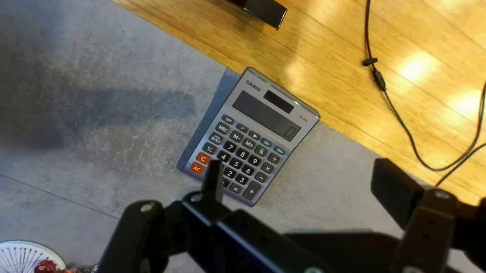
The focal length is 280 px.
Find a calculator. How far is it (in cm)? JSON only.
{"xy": [261, 109], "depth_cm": 31.6}
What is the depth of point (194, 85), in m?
0.316
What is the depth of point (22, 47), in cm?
28.2
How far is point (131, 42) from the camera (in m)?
0.296
